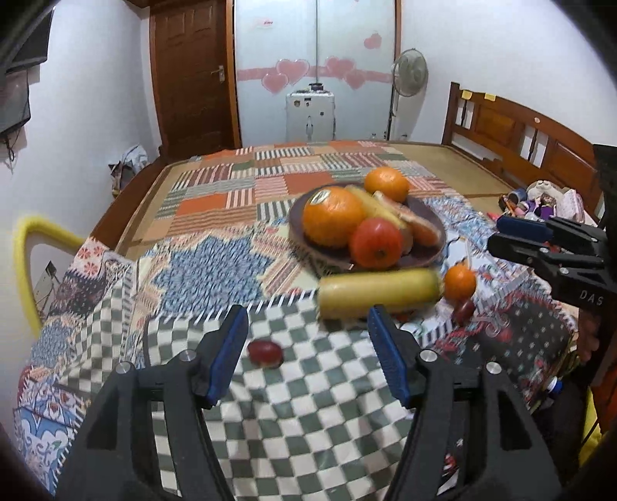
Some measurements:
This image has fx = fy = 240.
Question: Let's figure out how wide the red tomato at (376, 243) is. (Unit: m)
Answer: Approx. 0.048 m.

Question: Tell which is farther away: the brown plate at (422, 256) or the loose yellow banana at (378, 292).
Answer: The brown plate.

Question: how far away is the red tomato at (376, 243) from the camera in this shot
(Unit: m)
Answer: Approx. 0.193 m.

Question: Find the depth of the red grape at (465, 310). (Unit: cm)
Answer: Approx. 17.7 cm.

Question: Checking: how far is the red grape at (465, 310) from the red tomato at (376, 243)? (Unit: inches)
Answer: Approx. 4.2 in.

